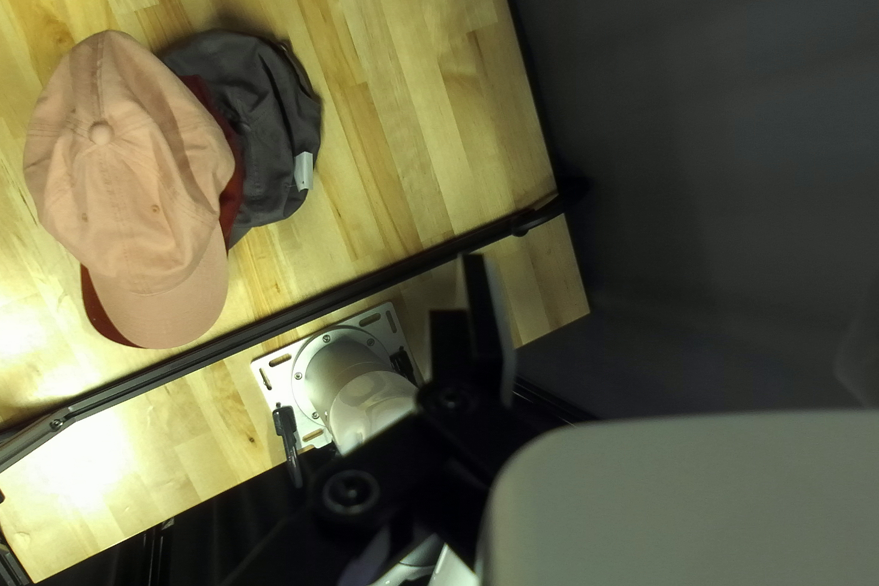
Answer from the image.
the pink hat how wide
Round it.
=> roughly 17 centimeters
